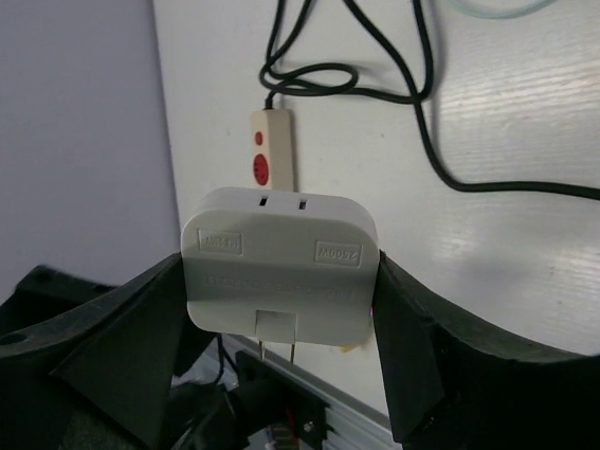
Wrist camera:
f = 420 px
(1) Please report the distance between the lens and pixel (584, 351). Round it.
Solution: roughly 11 inches
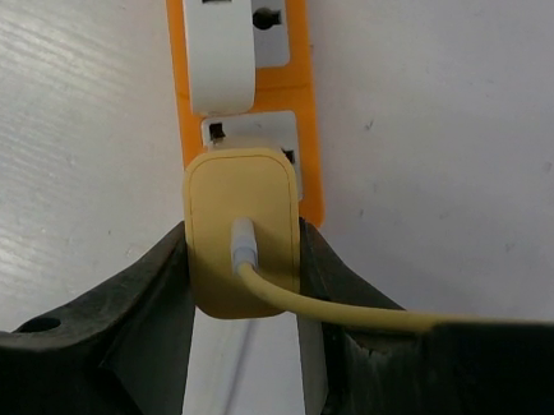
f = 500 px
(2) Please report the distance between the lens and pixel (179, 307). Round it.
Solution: roughly 3 inches
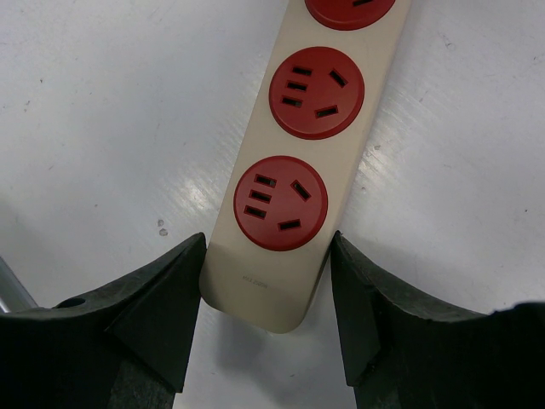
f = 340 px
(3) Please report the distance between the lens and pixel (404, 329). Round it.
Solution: roughly 2 inches
